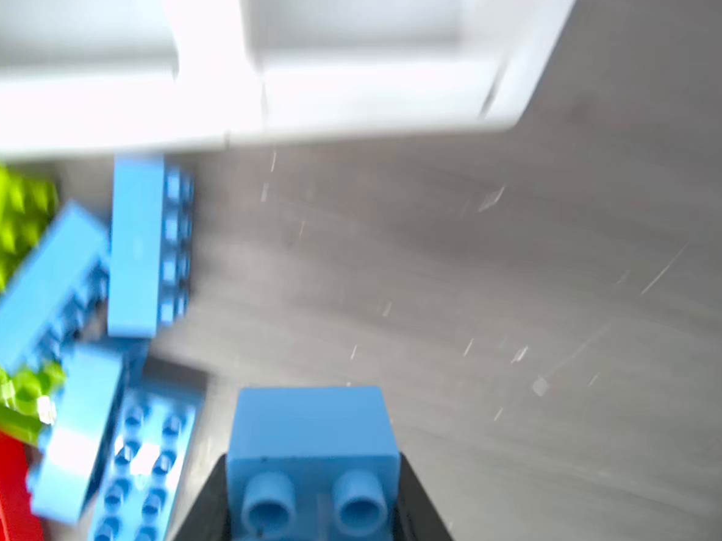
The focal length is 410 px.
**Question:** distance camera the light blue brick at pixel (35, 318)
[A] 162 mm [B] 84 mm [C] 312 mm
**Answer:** A

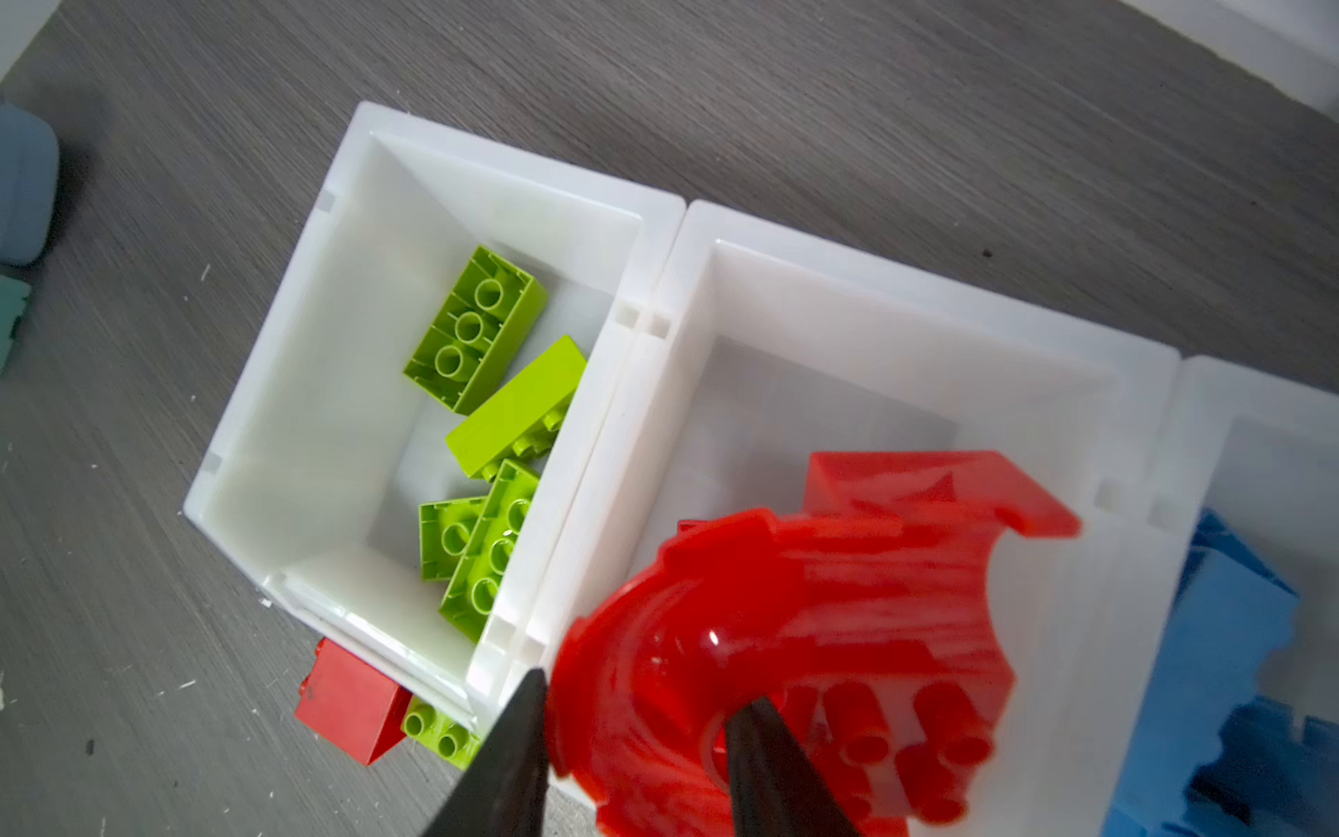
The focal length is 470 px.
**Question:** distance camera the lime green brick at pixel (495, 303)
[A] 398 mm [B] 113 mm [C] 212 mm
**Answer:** C

